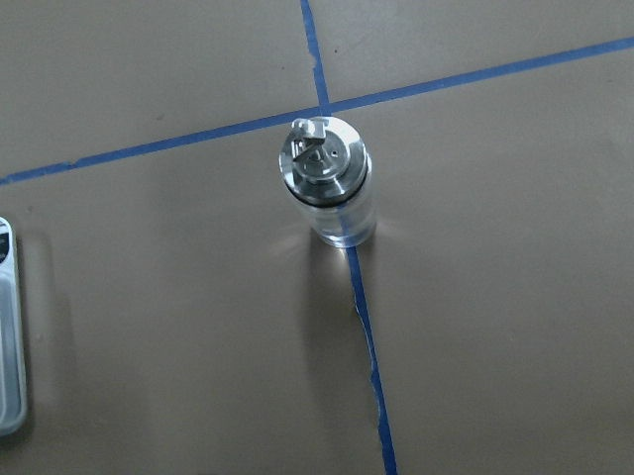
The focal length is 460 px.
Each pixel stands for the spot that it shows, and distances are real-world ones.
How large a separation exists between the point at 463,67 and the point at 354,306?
250 mm

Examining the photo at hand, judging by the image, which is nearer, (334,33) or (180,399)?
(180,399)

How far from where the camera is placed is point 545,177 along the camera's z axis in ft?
1.36

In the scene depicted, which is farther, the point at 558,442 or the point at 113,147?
the point at 113,147

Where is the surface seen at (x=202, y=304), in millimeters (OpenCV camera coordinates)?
(-109, 64, 430)

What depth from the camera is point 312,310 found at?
41.9cm

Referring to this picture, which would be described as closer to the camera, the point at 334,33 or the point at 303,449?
the point at 303,449

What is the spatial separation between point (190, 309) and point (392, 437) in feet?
0.71

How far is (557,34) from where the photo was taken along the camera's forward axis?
1.420 feet

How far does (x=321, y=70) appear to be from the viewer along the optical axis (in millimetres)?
453

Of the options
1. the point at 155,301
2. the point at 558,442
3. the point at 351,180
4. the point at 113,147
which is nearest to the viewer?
the point at 351,180

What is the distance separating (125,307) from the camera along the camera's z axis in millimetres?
438

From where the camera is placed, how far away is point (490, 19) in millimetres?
442

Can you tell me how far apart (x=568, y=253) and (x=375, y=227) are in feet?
0.56

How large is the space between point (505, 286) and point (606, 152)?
153 mm

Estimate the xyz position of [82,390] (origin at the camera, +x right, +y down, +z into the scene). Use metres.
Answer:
(-0.221, 0.145, 0.429)

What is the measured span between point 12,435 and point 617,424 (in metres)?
0.54

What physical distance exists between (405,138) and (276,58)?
0.502ft

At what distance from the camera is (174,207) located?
44.8 centimetres

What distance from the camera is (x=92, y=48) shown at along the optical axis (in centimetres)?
48.4

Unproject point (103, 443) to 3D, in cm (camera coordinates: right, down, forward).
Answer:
(-19.7, 19.1, 42.0)

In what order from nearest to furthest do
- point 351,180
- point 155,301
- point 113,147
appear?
point 351,180 → point 155,301 → point 113,147

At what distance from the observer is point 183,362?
42.4 centimetres
